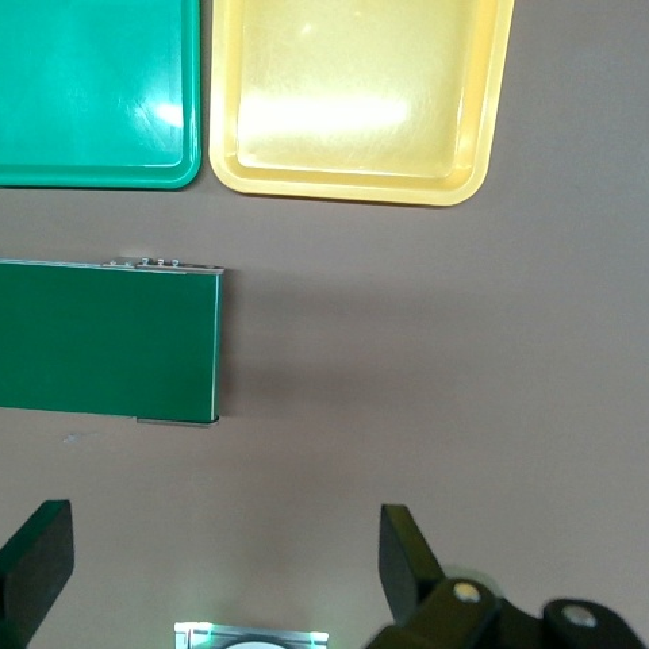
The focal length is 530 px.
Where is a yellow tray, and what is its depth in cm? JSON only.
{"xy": [357, 96], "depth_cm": 50.3}
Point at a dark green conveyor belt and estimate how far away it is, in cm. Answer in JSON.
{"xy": [19, 331], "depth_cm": 50.9}
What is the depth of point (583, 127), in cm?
50.0
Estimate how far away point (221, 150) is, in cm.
50.2
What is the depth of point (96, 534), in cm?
64.7
